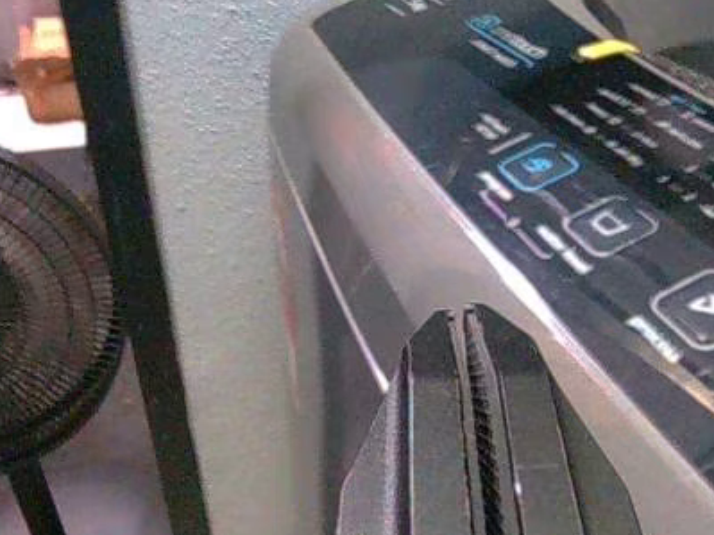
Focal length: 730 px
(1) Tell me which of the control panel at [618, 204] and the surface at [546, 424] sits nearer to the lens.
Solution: It looks like the surface at [546, 424] is nearer.
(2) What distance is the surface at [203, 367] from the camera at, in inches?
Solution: The camera is 21.4 inches from the surface at [203, 367].
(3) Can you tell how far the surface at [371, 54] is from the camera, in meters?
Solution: I'd estimate 0.249 meters.
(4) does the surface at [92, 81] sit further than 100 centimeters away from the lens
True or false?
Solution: false
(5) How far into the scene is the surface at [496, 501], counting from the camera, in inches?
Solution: 2.9 inches from the camera.
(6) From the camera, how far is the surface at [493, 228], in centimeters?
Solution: The surface at [493, 228] sits about 15.9 centimeters away.
